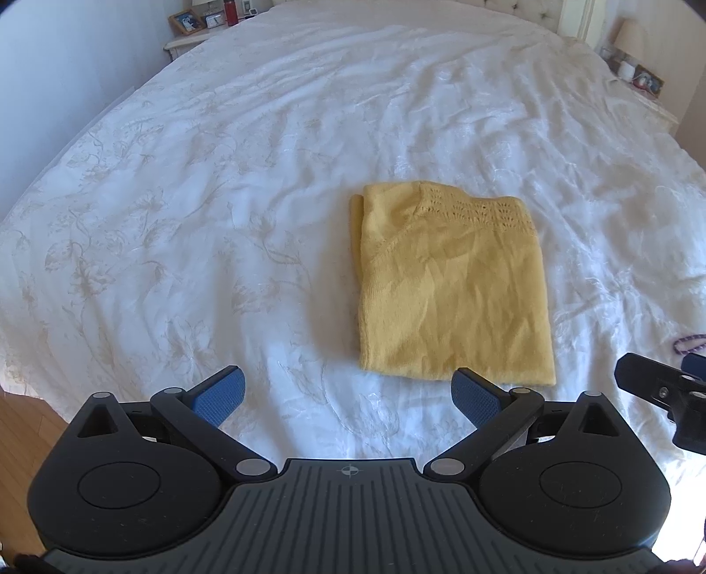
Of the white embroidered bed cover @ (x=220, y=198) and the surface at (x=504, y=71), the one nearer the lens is the white embroidered bed cover @ (x=220, y=198).
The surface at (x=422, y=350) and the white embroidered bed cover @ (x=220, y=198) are 329 millimetres apart.
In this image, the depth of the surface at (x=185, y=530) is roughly 39 millimetres.
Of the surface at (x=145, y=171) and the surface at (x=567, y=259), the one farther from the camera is the surface at (x=145, y=171).
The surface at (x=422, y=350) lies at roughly 295 millimetres from the camera.
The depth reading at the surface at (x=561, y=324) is 307 millimetres.
